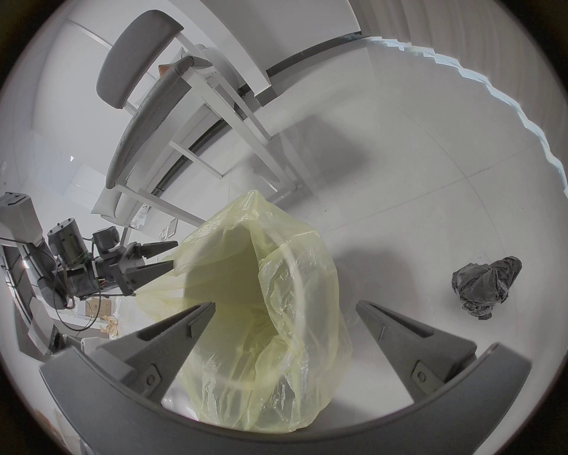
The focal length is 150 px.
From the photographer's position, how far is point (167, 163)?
108.9cm

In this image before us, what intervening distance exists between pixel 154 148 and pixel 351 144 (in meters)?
0.551

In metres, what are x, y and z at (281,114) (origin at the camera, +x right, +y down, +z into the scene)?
(-0.014, -0.623, 0.730)

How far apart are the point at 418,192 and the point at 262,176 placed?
53.0 centimetres

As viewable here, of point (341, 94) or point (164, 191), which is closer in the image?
point (341, 94)

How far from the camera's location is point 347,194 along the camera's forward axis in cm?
39.6

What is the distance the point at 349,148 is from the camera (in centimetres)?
44.1

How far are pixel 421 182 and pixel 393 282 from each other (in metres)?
0.259

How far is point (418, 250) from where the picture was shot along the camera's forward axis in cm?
26.6

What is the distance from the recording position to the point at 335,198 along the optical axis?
410 mm

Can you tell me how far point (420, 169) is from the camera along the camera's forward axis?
0.307 m

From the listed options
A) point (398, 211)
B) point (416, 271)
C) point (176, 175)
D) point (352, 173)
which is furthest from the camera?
point (176, 175)

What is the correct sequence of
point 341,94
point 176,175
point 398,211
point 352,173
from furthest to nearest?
point 176,175, point 341,94, point 352,173, point 398,211

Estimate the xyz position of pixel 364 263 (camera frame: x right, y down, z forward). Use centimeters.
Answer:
(18.3, 8.0, 32.0)

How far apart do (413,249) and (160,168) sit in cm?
174.0

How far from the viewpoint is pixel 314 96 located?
65.3cm

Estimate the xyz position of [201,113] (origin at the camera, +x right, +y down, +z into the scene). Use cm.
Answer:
(-55.8, -77.6, 82.0)

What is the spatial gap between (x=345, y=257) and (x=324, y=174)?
0.854 ft

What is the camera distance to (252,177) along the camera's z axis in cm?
63.6

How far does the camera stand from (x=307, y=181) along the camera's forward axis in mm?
478

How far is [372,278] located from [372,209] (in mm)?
164

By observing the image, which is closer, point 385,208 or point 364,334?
point 364,334

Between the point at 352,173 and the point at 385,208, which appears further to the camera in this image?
the point at 352,173
